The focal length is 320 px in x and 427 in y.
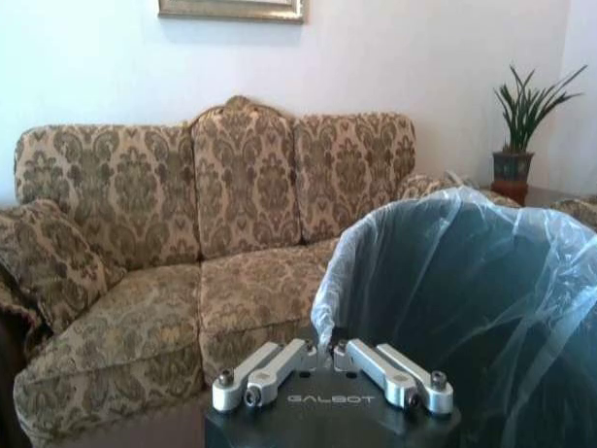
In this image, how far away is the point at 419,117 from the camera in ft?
7.236

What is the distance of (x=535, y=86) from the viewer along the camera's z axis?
2.449 meters

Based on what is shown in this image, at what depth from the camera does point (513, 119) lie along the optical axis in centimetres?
220.6

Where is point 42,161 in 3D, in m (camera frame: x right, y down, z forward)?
(-1.122, -0.203, 1.398)

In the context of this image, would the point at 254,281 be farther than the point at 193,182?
No

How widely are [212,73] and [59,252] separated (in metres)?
1.046

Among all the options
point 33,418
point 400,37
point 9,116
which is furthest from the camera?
point 400,37

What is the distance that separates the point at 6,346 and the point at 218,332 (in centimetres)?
62.8

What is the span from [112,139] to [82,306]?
62.1cm

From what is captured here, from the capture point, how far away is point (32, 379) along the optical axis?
0.950m

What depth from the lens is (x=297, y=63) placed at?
1933 millimetres

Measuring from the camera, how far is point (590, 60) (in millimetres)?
2363

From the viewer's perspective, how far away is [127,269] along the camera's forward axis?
4.866ft

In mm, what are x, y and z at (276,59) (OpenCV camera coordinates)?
(-134, -736, 1898)

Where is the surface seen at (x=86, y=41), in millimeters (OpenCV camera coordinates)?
(-1075, -694, 1625)

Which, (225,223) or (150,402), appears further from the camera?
(225,223)

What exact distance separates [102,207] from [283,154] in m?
0.886

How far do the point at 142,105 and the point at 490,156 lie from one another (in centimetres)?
245.5

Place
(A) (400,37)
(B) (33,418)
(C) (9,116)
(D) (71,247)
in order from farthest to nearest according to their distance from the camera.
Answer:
(A) (400,37), (C) (9,116), (D) (71,247), (B) (33,418)

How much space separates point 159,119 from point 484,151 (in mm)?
2300

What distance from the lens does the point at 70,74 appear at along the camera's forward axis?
5.339 ft

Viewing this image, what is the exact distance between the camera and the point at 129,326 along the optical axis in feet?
3.513

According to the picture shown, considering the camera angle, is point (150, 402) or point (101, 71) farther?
point (101, 71)
